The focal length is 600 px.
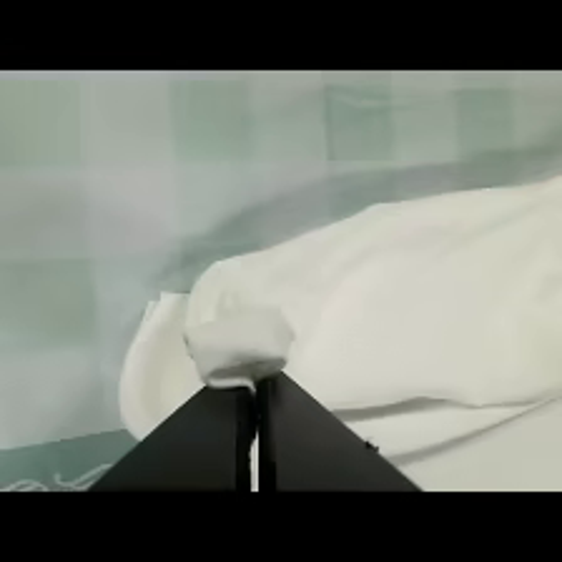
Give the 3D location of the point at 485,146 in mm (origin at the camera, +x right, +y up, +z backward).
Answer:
(126, 81, -338)

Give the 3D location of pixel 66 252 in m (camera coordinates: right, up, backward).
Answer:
(-0.086, 0.017, -0.265)

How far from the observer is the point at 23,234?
10.23 inches

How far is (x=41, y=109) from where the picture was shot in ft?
0.865

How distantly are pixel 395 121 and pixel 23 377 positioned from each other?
0.223m

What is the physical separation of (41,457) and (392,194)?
0.214 metres

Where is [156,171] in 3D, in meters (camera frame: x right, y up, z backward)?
(-0.049, 0.055, -0.280)

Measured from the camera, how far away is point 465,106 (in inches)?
13.12

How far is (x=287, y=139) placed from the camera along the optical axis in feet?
0.986

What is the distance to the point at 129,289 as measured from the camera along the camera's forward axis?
0.274 m

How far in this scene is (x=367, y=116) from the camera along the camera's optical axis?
315 mm

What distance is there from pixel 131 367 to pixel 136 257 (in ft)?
0.165

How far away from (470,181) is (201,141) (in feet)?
0.501

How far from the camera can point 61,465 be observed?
0.860 ft

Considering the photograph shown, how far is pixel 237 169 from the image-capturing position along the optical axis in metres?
0.292

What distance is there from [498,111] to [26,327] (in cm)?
27.4

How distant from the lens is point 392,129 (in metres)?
0.319

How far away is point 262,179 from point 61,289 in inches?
4.25
